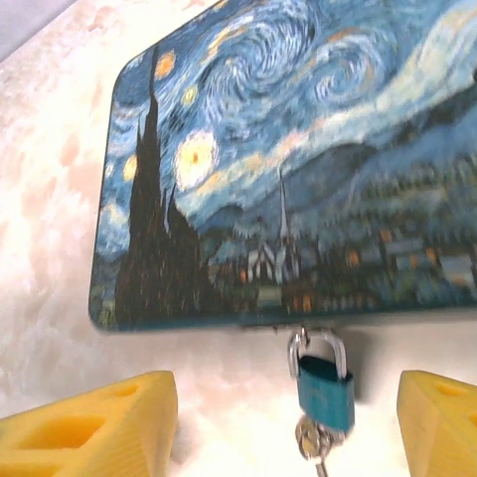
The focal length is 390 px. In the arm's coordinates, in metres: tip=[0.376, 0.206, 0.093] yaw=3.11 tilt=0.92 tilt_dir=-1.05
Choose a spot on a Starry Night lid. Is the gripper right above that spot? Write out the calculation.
Starry Night lid: pixel (345, 158)
Where the gripper would land: (304, 388)
Gap right in the image ~ 0.015 m
Gap up in the image ~ 0.060 m
Image right, in the arm's axes = (cos(yaw), sin(yaw)) = (cos(3.11), sin(3.11)) = (-1.000, 0.032)
Image up, in the arm's axes = (-sin(yaw), cos(yaw)) = (-0.032, -1.000)
Move = gap right * image right + gap up * image up = 0.015 * (-1.000, 0.032) + 0.060 * (-0.032, -1.000) = (-0.017, -0.060) m
Target = tip + move = (0.376, 0.206) + (-0.017, -0.060) = (0.359, 0.146) m
Length of the move = sqrt((-0.017)**2 + (-0.060)**2) = 0.062 m
Lined up (within 0.02 m)? 0.062 >= 0.02, so no
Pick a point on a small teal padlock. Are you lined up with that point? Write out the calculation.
Small teal padlock: pixel (326, 392)
Where the gripper would land: (304, 388)
Gap right in the image ~ -0.022 m (as if seen from straight overhead; perspective puts the point's pixel right of the landing spot)
Gap up in the image ~ -0.005 m
Image right, in the arm's axes = (cos(yaw), sin(yaw)) = (cos(3.11), sin(3.11)) = (-1.000, 0.032)
Image up, in the arm's axes = (-sin(yaw), cos(yaw)) = (-0.032, -1.000)
Move = gap right * image right + gap up * image up = -0.022 * (-1.000, 0.032) + (-0.005) * (-0.032, -1.000) = (0.022, 0.004) m
Target = tip + move = (0.376, 0.206) + (0.022, 0.004) = (0.398, 0.210) m
Length of the move = sqrt(0.022**2 + 0.004**2) = 0.022 m
Lined up (within 0.02 m)? 0.022 >= 0.02, so no
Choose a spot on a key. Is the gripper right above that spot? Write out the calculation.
Key: pixel (313, 442)
Where the gripper would land: (304, 388)
Gap right in the image ~ -0.043 m (as if seen from straight overhead; perspective puts the point's pixel right of the landing spot)
Gap up in the image ~ -0.028 m
Image right, in the arm's axes = (cos(yaw), sin(yaw)) = (cos(3.11), sin(3.11)) = (-1.000, 0.032)
Image up, in the arm's axes = (-sin(yaw), cos(yaw)) = (-0.032, -1.000)
Move = gap right * image right + gap up * image up = -0.043 * (-1.000, 0.032) + (-0.028) * (-0.032, -1.000) = (0.044, 0.027) m
Target = tip + move = (0.376, 0.206) + (0.044, 0.027) = (0.420, 0.233) m
Length of the move = sqrt(0.044**2 + 0.027**2) = 0.052 m
Lined up (within 0.02 m)? 0.052 >= 0.02, so no
